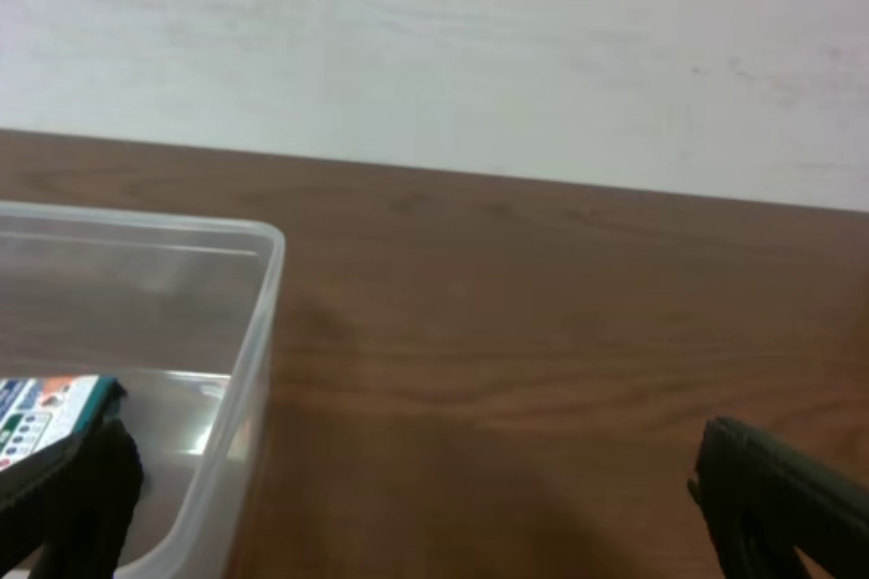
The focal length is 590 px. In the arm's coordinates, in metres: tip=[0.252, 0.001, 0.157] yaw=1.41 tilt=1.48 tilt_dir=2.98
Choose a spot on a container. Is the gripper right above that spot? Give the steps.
Container: pixel (51, 290)
Spot straight below the gripper: below the image
Offset right in the image: about -0.186 m
Offset up in the image: about 0.189 m
Image right, in the arm's axes = (cos(yaw), sin(yaw)) = (cos(1.41), sin(1.41)) = (0.160, 0.987)
Image up, in the arm's axes = (-sin(yaw), cos(yaw)) = (-0.987, 0.160)
Move = offset right * image right + offset up * image up = -0.186 * (0.160, 0.987) + 0.189 * (-0.987, 0.160) = (-0.216, -0.153) m
New position = tip + move = (0.252, 0.001) + (-0.216, -0.153) = (0.036, -0.152) m
Length of the move = sqrt((-0.216)^2 + (-0.153)^2) = 0.265 m
Lined up (within 0.02 m)? 0.265 >= 0.02, so no
